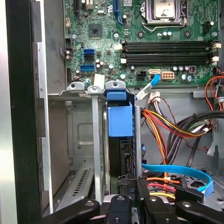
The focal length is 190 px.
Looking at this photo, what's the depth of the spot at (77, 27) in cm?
About 30.3 cm.
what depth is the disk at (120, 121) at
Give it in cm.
About 16.5 cm.
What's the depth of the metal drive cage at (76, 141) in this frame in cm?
About 32.2 cm.
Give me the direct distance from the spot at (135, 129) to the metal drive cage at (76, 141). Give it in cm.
About 17.3 cm.
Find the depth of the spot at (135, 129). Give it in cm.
About 17.4 cm.
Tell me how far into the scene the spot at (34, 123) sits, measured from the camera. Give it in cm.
About 14.9 cm.
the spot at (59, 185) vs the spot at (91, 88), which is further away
The spot at (59, 185).
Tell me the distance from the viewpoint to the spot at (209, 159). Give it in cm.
About 31.9 cm.
